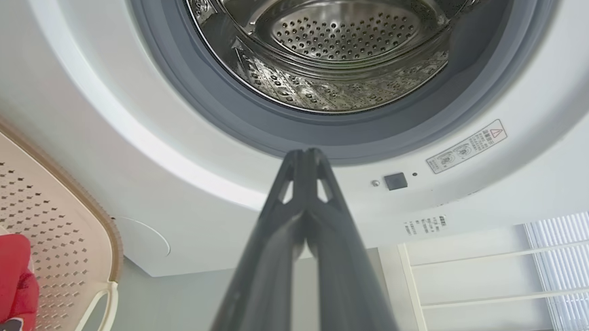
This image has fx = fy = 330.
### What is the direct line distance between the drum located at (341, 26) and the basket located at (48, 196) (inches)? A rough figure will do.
22 in

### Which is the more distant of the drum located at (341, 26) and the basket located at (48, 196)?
The drum

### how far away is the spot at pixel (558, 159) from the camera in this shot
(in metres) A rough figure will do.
0.30 m

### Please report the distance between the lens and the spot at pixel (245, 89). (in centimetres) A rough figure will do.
41 cm

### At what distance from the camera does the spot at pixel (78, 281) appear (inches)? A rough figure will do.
17 in

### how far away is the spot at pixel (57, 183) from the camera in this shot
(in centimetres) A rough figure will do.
39 cm

